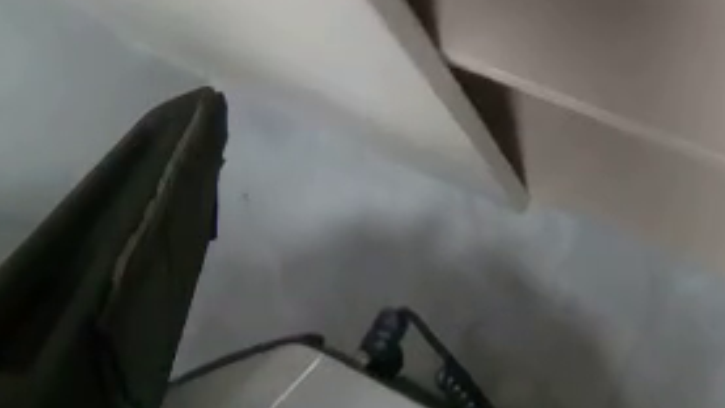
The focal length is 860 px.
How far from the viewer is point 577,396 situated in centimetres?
79.6

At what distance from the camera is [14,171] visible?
810mm

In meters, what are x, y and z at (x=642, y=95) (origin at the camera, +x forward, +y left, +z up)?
(0.442, -0.151, 0.058)

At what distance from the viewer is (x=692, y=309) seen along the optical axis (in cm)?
76.4

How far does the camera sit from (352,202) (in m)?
0.929

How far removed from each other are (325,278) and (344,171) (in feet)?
0.381

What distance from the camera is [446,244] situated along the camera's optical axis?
34.57 inches

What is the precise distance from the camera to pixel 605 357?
792mm

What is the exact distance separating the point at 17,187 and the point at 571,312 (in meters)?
0.524

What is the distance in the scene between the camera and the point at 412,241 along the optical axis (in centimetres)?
89.5

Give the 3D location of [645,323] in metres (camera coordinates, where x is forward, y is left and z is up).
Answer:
(0.781, -0.266, -0.113)

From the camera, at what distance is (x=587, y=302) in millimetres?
809

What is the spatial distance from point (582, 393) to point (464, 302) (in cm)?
14.6

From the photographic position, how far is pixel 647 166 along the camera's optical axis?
687 millimetres

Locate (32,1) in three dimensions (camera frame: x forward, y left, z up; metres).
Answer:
(0.741, 0.269, 0.169)
